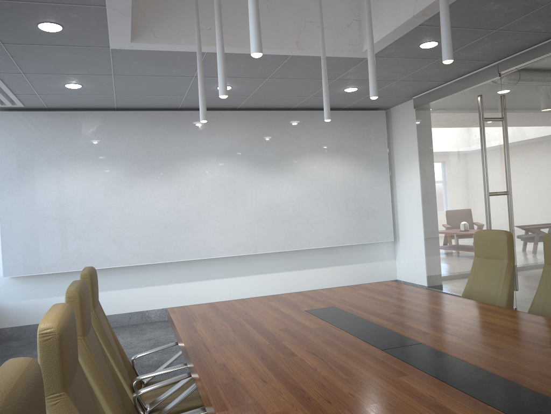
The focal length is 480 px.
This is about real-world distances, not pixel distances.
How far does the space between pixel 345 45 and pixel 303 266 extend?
4.36 m

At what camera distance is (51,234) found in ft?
23.9

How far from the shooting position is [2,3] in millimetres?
3805

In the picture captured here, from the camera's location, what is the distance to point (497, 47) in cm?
581

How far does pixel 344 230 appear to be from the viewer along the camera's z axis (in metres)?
8.74

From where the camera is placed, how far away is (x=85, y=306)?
2.45m

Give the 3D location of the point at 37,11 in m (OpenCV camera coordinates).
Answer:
(-1.99, -1.63, 3.99)

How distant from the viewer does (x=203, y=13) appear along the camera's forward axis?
198 inches

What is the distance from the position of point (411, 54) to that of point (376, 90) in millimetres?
2092

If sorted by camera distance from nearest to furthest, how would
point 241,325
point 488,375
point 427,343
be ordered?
1. point 488,375
2. point 427,343
3. point 241,325

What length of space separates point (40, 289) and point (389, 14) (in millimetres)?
6325

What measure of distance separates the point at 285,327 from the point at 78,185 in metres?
5.26

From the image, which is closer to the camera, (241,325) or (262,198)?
(241,325)

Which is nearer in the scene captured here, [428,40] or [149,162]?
[428,40]

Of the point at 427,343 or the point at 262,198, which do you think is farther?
the point at 262,198

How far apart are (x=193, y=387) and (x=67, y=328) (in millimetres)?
1487

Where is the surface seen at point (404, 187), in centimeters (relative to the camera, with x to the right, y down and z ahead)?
(239, -36, 886)

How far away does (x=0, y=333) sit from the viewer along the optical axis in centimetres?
722

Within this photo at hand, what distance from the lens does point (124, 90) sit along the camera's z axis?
6.64m

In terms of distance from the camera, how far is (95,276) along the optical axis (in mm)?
3262

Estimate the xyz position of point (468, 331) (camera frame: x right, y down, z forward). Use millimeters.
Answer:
(1192, 766, 2948)

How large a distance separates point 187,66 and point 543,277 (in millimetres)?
4347

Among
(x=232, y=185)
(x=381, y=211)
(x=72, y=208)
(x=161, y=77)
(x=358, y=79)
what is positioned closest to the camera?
(x=161, y=77)
